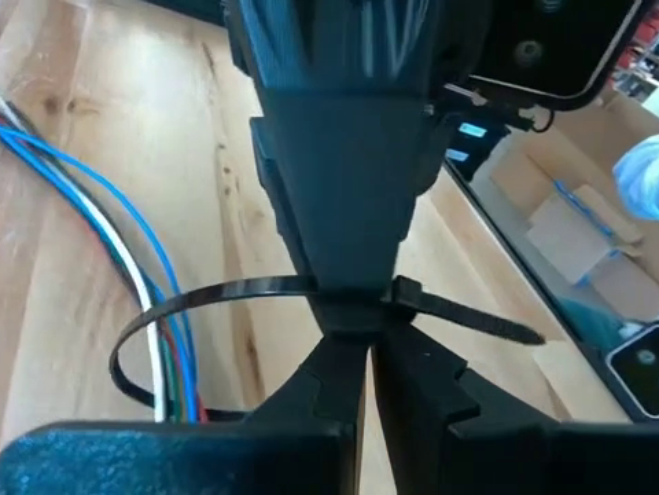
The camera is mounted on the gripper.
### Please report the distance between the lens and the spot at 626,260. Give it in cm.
Approximately 218.6 centimetres.

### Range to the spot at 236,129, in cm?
Depth: 31.8 centimetres.

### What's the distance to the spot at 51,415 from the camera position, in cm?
The spot at 51,415 sits about 14.0 centimetres away.

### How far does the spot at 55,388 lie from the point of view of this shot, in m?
Approximately 0.147 metres.

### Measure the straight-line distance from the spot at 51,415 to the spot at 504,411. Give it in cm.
Close to 14.3 centimetres.

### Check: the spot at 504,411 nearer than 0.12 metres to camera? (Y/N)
Y

